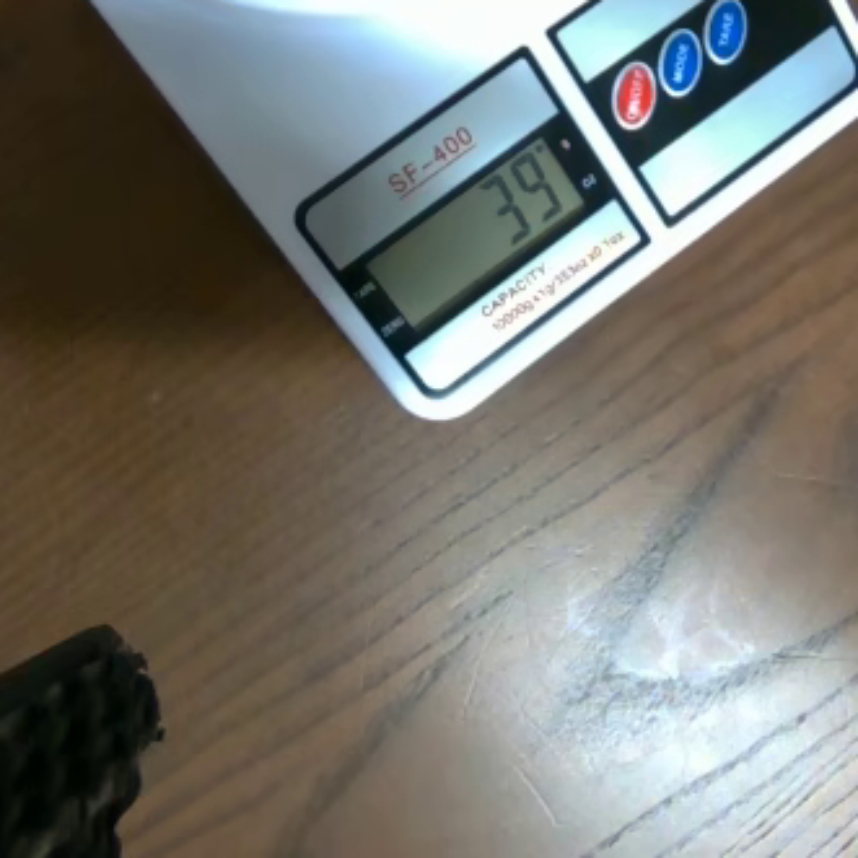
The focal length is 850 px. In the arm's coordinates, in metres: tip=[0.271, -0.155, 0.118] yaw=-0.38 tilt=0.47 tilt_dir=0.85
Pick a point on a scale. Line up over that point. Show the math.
Scale: pixel (488, 104)
Where the gripper would land: (445, 515)
Error right in the image ~ 0.007 m
Error up in the image ~ 0.100 m
Image right, in the arm's axes = (cos(yaw), sin(yaw)) = (cos(-0.38), sin(-0.38)) = (0.929, -0.371)
Image up, in the arm's axes = (-sin(yaw), cos(yaw)) = (0.371, 0.929)
Move = error right * image right + error up * image up = 0.007 * (0.929, -0.371) + 0.100 * (0.371, 0.929) = (0.044, 0.090) m
New position = tip + move = (0.271, -0.155) + (0.044, 0.090) = (0.315, -0.065) m
Distance to move = sqrt(0.044**2 + 0.090**2) = 0.100 m
Lined up before the move (within 0.02 m)? 0.100 >= 0.02, so no
